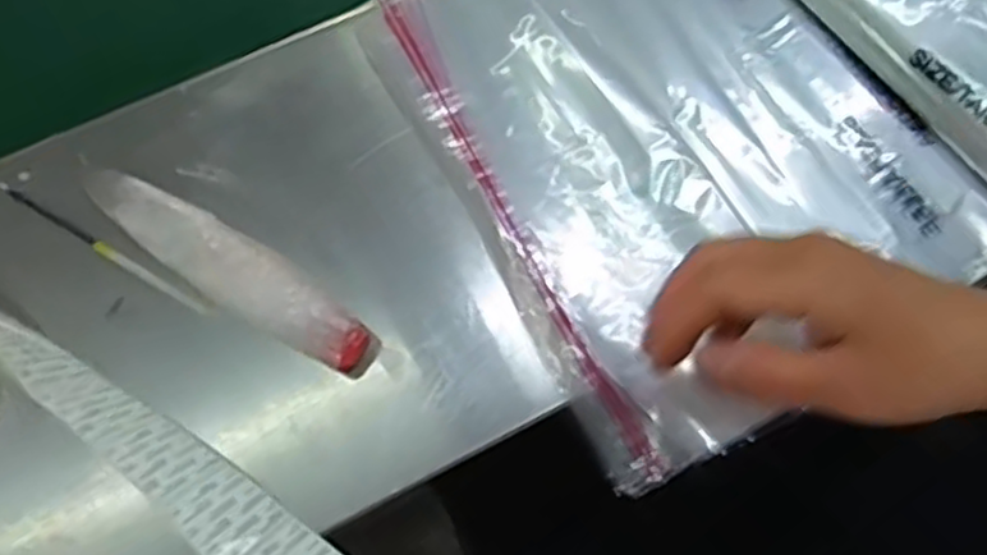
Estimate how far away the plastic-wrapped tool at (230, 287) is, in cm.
42.0
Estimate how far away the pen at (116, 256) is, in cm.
43.3
